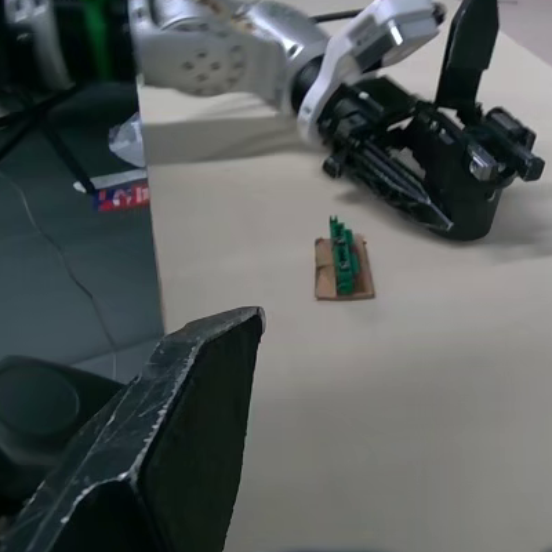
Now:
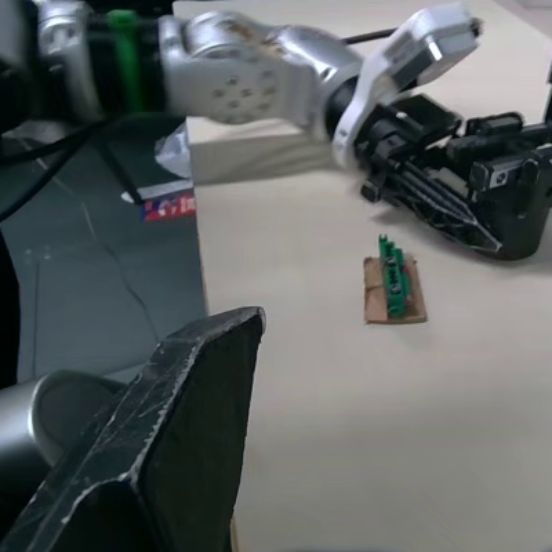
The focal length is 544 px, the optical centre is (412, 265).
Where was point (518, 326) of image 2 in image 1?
[460, 301]
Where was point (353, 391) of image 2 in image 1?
[303, 361]
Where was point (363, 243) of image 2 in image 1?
[315, 225]
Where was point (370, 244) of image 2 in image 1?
[322, 226]
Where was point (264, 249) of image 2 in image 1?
[218, 230]
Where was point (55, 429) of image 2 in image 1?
[7, 414]
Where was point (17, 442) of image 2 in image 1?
out of view
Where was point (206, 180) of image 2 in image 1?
[160, 163]
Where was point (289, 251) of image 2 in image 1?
[242, 232]
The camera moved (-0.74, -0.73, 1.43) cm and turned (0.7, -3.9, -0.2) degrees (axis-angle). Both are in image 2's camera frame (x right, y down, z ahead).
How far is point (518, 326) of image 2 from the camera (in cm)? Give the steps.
In image 1: (460, 301)
Lens distortion: small
Corrected for the turn = (460, 301) rotated by (-0.7, 3.9, 0.2) degrees = (498, 308)
Shift in x = 498 - 518 = -20 px
Pixels from centre = 498 - 412 = 86 px
Depth = (focal length · move right - pixels from centre · move ahead) / shift = (544 · (-0.74) - 86 · 1.43) / (-20) = (-402.56 - 122.98) / (-20) = -525.54 / (-20) = 26.3 cm
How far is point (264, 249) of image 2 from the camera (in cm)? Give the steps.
In image 1: (218, 230)
Lens distortion: small
Corrected for the turn = (218, 230) rotated by (-0.7, 3.9, 0.2) degrees = (259, 237)
Shift in y = 237 - 249 = -12 px
Pixels from centre = 237 - 265 = -28 px
Depth = (focal length · move down - pixels from centre · move ahead) / shift = (544 · (-0.73) - (-28) · 1.43) / (-12) = (-397.12 - (-40.04)) / (-12) = -357.08 / (-12) = 29.8 cm
